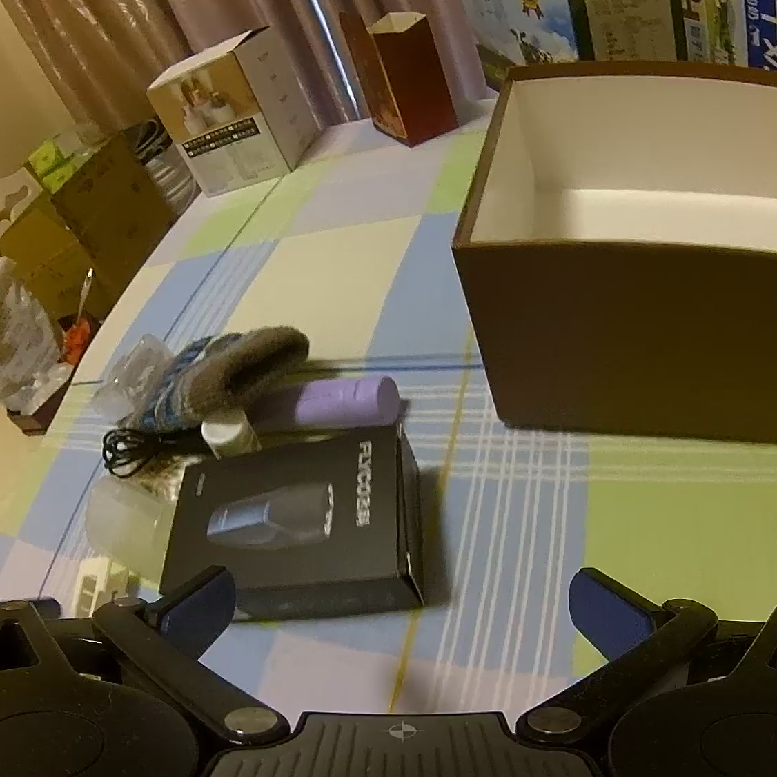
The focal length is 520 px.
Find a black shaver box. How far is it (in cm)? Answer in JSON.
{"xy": [317, 529], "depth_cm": 22.5}
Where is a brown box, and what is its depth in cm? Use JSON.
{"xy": [401, 74], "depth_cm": 43.5}
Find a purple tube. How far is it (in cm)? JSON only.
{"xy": [362, 401], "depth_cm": 28.9}
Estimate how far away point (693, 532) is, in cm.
21.4
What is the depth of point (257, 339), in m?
0.29
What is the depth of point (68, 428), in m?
0.42
